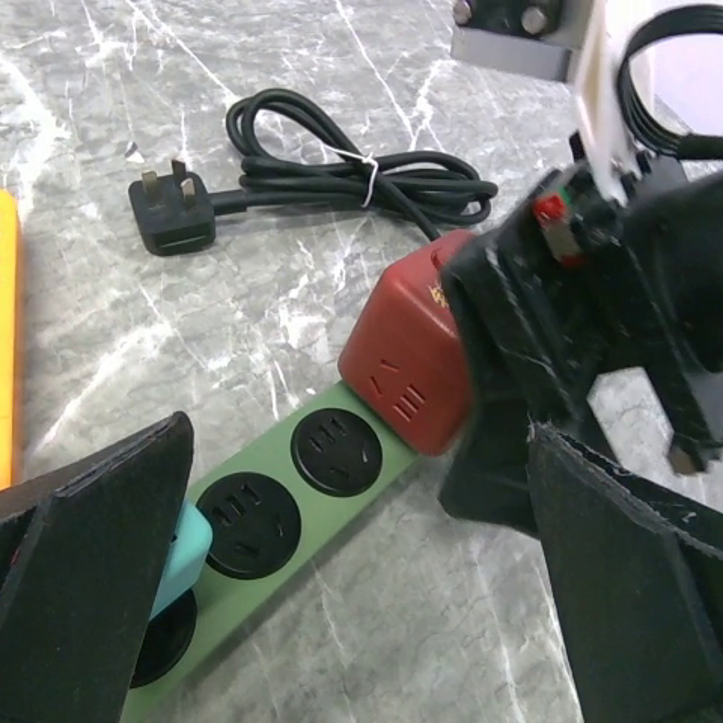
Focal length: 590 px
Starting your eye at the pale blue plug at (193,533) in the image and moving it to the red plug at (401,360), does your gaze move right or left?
Right.

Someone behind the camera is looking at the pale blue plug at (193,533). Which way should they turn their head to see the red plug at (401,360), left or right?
Right.

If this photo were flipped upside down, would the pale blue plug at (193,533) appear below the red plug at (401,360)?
No.

